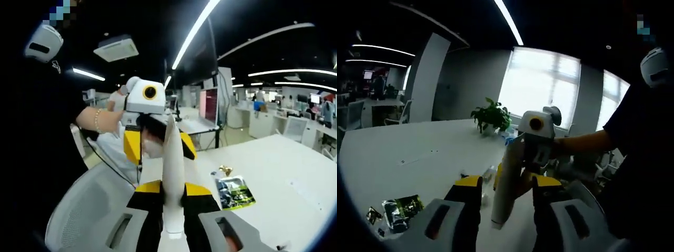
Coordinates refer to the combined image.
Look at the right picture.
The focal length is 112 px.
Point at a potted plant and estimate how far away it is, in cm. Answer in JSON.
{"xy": [494, 117], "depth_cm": 104.9}
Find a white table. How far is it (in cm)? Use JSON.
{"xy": [416, 157], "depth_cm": 39.8}
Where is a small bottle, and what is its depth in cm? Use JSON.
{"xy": [487, 173], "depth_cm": 45.1}
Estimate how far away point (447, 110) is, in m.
3.235
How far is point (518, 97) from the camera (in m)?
2.605
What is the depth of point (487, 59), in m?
2.731
